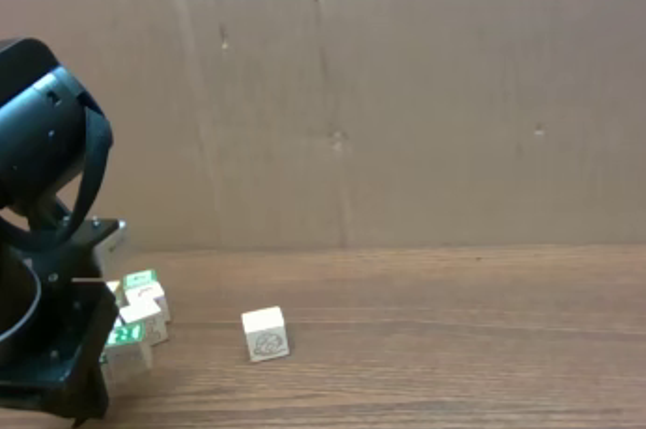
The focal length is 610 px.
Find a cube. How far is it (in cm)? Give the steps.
Location: (264, 331)
Edge pixels: (260, 309), (271, 357)
Apparent size = √((271 - 260)² + (357 - 309)²) = 49 px
Physical size ≈ 3.8 cm
Distance from the camera = focal length · physical size / apparent size = 610 · 3.8 / 49 = 47.3 cm
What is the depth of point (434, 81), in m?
0.559
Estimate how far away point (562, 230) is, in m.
0.589
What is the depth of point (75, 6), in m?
0.618
